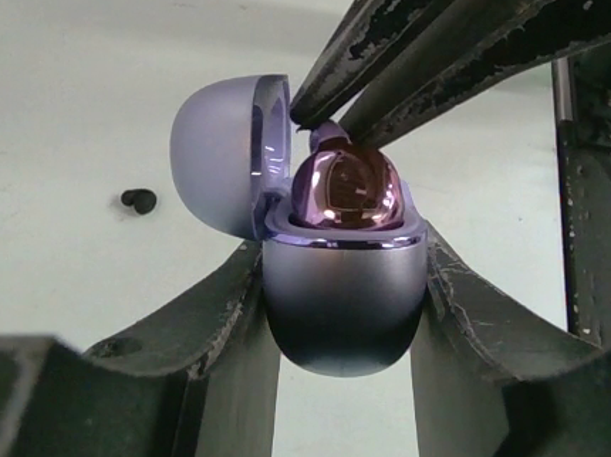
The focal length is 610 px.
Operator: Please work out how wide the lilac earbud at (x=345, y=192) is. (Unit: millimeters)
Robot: 17
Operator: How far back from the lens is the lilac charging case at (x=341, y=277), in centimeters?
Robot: 9.5
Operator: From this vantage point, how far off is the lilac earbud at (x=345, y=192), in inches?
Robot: 4.0
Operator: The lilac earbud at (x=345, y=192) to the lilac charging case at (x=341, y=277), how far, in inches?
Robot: 0.6
